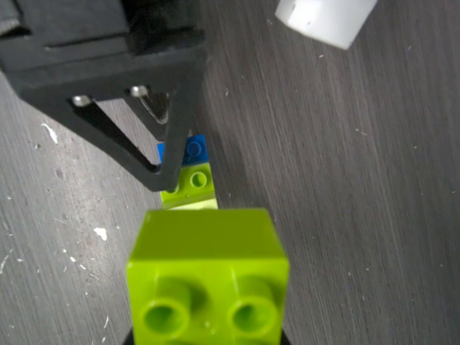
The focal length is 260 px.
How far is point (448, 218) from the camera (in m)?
0.193
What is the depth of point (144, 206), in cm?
19.0
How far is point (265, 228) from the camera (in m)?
0.067
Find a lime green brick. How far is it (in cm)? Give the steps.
Location: (208, 266)
Edges: (130, 300), (284, 300)
Size in pixels = 284 - 130 = 154 px
True size ≈ 3.5 cm
Depth = focal length · true size / size in pixels = 260 · 3.5 / 154 = 5.9 cm
